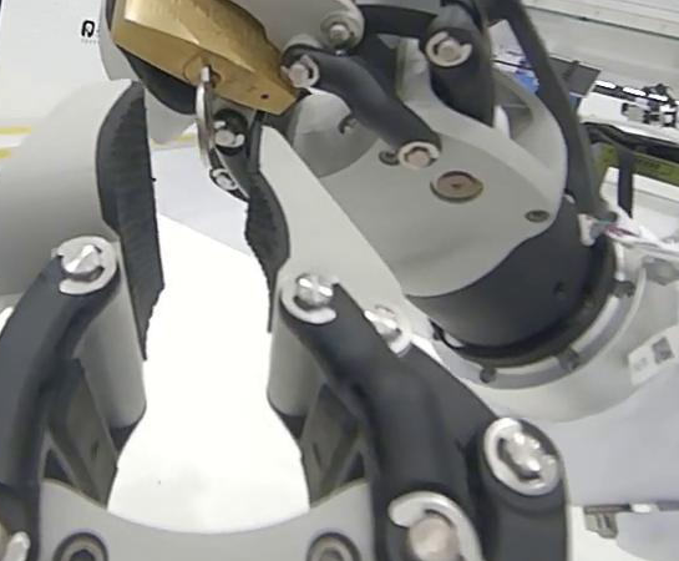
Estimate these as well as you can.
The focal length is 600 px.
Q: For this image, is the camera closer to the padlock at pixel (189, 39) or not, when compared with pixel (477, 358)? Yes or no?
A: yes
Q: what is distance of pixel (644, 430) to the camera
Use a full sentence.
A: The estimated depth of pixel (644, 430) from the camera is 21 centimeters.
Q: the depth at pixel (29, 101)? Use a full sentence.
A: In this image, the depth of pixel (29, 101) is roughly 258 centimeters.
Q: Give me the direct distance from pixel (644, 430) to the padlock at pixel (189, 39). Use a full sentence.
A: Pixel (644, 430) and the padlock at pixel (189, 39) are 18 centimeters apart.
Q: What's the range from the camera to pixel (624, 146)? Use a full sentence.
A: The camera is separated from pixel (624, 146) by 165 centimeters.
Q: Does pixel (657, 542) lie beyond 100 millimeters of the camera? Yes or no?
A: yes
